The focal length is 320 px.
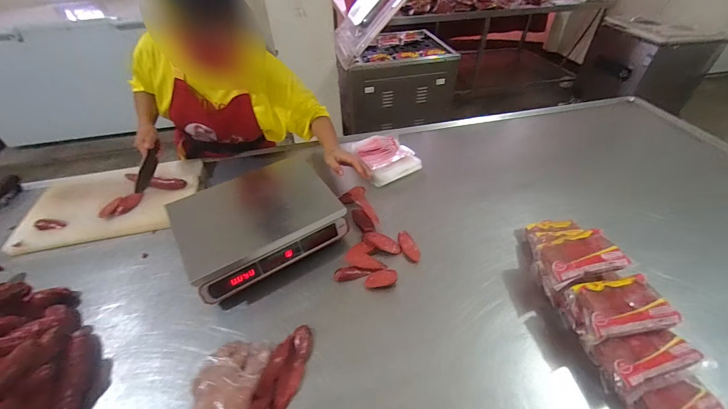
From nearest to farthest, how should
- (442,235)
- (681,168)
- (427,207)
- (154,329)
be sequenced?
1. (154,329)
2. (442,235)
3. (427,207)
4. (681,168)

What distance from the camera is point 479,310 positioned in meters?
0.656

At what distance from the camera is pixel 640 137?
1221 millimetres

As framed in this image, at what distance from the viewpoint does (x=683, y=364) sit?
0.497m

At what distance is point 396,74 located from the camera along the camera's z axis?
68.12 inches

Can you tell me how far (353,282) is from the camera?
72.0 centimetres

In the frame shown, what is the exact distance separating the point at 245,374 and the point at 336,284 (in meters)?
0.257

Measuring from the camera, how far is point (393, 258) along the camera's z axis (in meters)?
0.755

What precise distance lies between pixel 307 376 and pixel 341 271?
0.225 metres

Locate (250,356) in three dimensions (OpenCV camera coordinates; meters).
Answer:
(-0.196, 0.261, 0.549)

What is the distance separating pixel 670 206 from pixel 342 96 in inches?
76.90

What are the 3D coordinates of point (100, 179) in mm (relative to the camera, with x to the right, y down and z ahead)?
(-776, -75, 939)

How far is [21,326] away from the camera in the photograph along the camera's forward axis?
0.587 metres

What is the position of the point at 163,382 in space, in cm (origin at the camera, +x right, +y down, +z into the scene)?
(-36.1, 32.2, 57.5)

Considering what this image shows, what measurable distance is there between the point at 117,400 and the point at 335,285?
43.0 cm

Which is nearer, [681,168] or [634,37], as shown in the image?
[681,168]

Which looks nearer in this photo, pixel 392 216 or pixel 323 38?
pixel 392 216

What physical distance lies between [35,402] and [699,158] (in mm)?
1792

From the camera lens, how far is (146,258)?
2.578 ft

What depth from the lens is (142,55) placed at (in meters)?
0.867

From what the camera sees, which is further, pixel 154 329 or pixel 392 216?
pixel 392 216

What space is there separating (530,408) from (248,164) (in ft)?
3.278

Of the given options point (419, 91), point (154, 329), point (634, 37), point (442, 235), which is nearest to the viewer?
point (154, 329)
